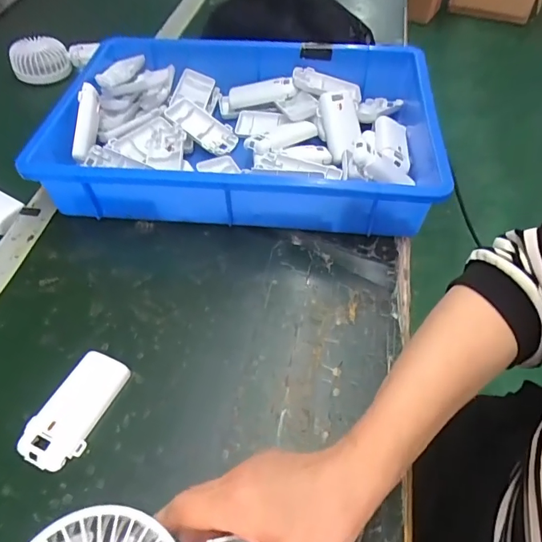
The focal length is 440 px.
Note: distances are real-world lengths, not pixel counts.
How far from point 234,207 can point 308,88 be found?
0.248m

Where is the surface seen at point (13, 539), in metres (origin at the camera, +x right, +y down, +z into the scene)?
(-0.180, 0.188, 0.308)

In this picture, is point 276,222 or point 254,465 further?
point 276,222

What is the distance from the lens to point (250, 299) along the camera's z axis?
0.435 m

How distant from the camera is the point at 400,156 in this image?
1.661 ft

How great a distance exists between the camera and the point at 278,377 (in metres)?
0.382

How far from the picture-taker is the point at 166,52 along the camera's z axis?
63.0 centimetres

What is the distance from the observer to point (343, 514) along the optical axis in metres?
0.228

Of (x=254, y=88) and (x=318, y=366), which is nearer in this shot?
(x=318, y=366)

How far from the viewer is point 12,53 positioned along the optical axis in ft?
2.351

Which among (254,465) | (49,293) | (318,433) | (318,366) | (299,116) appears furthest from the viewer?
(299,116)

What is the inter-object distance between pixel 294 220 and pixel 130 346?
0.210 meters

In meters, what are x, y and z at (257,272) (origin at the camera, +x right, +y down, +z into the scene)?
(-0.014, 0.002, 0.454)

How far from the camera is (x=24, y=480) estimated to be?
1.087ft

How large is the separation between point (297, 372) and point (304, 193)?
168 millimetres

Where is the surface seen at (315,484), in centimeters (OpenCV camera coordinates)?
(2.4, 11.5, 23.6)

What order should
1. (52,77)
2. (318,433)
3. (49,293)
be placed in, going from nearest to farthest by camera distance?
(318,433), (49,293), (52,77)

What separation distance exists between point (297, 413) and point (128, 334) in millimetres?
174

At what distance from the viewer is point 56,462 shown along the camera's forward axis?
33.4 cm

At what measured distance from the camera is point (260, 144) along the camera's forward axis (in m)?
0.528

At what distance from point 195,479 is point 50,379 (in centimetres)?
15.3

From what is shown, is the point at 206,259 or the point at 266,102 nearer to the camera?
the point at 206,259

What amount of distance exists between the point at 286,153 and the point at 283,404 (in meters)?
0.295
